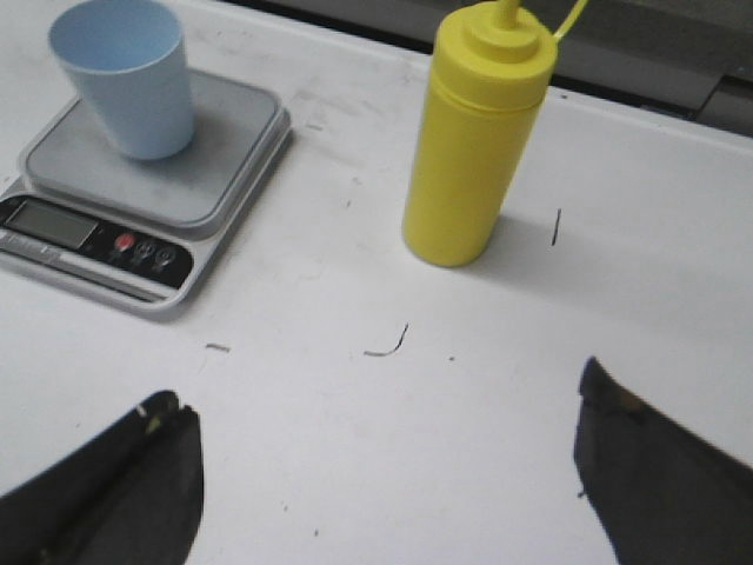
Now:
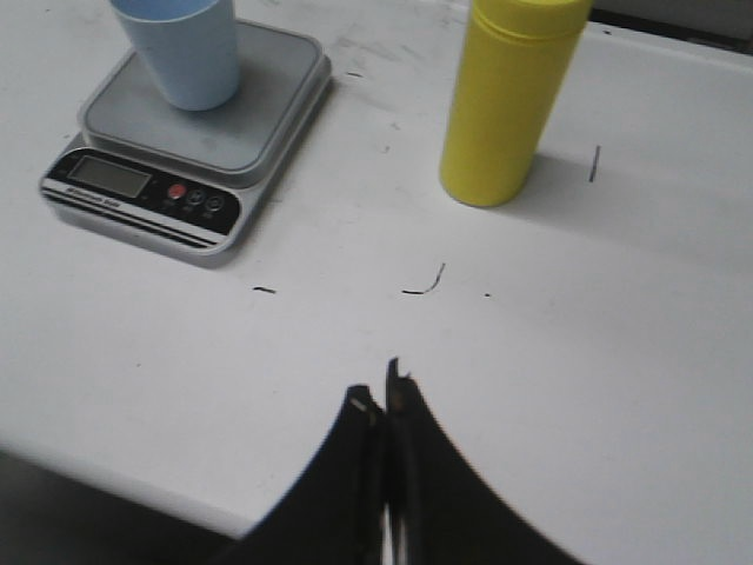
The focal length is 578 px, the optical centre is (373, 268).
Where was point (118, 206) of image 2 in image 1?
[60, 256]
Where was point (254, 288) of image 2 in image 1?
[207, 346]
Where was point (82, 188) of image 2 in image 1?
[22, 236]
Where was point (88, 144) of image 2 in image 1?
[29, 190]
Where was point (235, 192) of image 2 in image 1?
[188, 245]
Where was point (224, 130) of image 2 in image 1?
[178, 180]
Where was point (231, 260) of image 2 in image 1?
[182, 315]
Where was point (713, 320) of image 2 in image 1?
[674, 387]
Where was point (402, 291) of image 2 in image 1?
[364, 352]
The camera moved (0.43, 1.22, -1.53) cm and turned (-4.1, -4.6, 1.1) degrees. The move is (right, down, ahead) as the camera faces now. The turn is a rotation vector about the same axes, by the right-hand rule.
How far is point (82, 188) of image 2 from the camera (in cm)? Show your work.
In image 1: (22, 236)
Lens distortion: small
Without the rotation = (22, 236) rotated by (4.1, 4.6, -1.1) degrees = (80, 203)
Parallax in y = 203 - 188 = 15 px
Pixels from centre = 203 - 268 = -65 px
Depth = (focal length × move down - pixels from centre × move ahead) / parallax = (578 × 1.22 - (-65) × (-1.53)) / 15 = (705.16 - 99.45) / 15 = 605.71 / 15 = 40.4 cm
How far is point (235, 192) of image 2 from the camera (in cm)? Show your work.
In image 1: (188, 245)
Lens distortion: small
Without the rotation = (188, 245) rotated by (4.1, 4.6, -1.1) degrees = (236, 207)
Parallax in y = 207 - 192 = 15 px
Pixels from centre = 207 - 268 = -61 px
Depth = (focal length × move down - pixels from centre × move ahead) / parallax = (578 × 1.22 - (-61) × (-1.53)) / 15 = (705.16 - 93.33) / 15 = 611.83 / 15 = 40.8 cm
